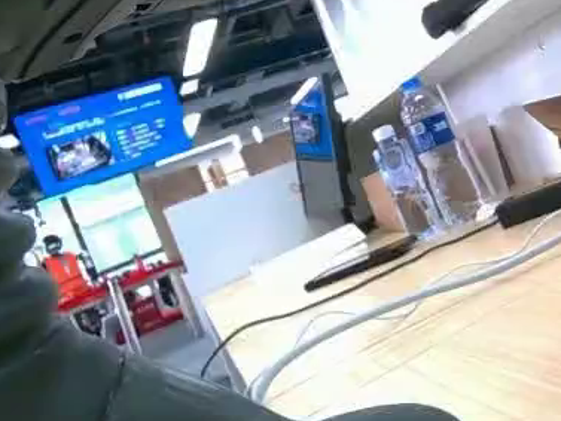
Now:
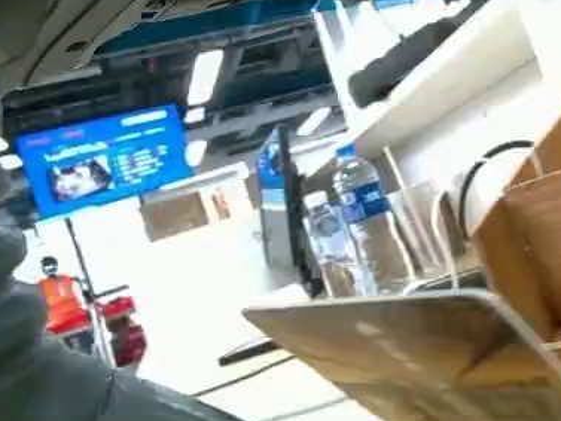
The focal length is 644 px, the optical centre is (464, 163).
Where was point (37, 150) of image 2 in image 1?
[35, 129]
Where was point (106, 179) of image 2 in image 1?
[106, 154]
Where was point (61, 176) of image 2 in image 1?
[61, 153]
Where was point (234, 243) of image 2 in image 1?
[272, 195]
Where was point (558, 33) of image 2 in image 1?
out of view
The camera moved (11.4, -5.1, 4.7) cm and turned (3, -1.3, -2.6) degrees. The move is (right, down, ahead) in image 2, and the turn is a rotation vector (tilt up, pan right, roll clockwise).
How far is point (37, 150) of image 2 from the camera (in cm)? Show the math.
Same point in image 1: (35, 129)
Lens distortion: too large to triangulate
Depth ≈ 482.1 cm
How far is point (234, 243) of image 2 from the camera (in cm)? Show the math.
Same point in image 1: (272, 195)
Lens distortion: small
With the camera's turn undone = (272, 195) rotated by (-3, 1.3, 2.6) degrees = (285, 220)
Parallax in x = 285 - 234 = 51 px
Pixels from centre = 285 - 464 = -179 px
Depth = (focal length × move right - pixels from centre × move ahead) / parallax = (644 × 11.4 - (-179) × 4.7) / 51 = (7341.6 - (-841.3)) / 51 = 8182.9 / 51 = 160.4 cm
